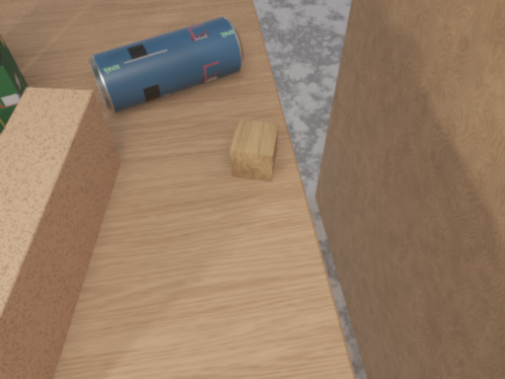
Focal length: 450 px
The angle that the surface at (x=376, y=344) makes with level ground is 90 deg.
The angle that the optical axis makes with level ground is 54 deg.
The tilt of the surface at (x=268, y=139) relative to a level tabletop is 0 deg.
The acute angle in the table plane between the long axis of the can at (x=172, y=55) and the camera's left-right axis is 26 deg.
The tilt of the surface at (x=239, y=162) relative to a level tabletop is 90 deg.
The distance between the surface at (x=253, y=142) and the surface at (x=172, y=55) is 12 cm.
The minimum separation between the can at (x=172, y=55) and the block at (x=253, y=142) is 7 cm.
